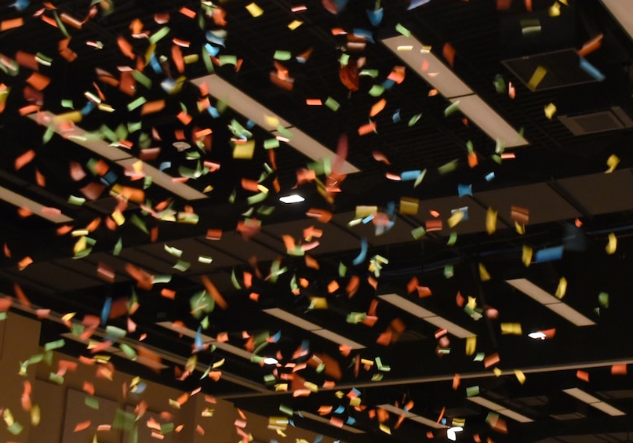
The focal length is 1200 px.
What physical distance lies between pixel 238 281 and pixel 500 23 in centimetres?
462

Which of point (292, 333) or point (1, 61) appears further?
point (292, 333)

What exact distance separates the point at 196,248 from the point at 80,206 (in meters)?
1.00

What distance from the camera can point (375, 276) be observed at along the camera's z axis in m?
10.7

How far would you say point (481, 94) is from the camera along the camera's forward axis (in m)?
8.40

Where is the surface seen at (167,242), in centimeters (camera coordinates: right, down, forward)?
(-121, 18, 974)

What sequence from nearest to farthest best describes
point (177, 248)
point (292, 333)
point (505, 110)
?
point (505, 110) → point (177, 248) → point (292, 333)

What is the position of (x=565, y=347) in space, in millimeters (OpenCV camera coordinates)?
(2416, 1229, 11527)

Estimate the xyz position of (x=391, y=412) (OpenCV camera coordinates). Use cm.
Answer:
(101, 256, 1587)

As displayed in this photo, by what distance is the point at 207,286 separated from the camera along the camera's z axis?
1136cm

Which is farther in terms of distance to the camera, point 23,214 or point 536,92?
point 23,214

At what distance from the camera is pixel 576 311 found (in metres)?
11.1

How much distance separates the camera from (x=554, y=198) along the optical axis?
8765 millimetres

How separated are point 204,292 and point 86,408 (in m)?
2.57

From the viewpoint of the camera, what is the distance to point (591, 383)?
1451cm

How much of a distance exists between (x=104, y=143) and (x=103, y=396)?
5969mm

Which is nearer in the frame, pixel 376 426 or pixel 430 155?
pixel 430 155

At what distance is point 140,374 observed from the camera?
1452 cm

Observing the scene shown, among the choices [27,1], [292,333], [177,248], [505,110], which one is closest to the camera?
[27,1]

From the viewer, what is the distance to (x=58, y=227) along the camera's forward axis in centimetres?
1029

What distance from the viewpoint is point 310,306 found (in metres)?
11.6

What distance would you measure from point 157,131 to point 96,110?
0.50 metres

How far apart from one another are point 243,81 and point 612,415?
9648 mm
